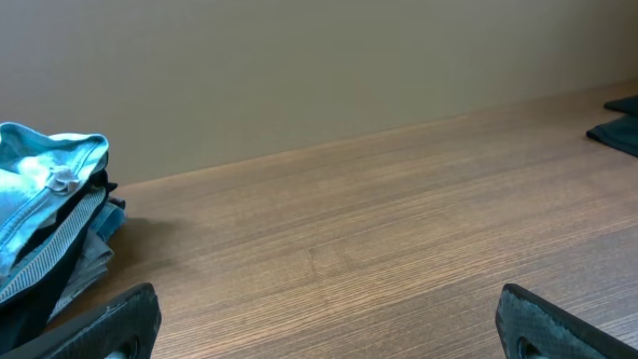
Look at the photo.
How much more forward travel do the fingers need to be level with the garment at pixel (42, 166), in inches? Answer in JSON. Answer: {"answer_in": 8.5}
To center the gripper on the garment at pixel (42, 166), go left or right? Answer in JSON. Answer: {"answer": "left"}
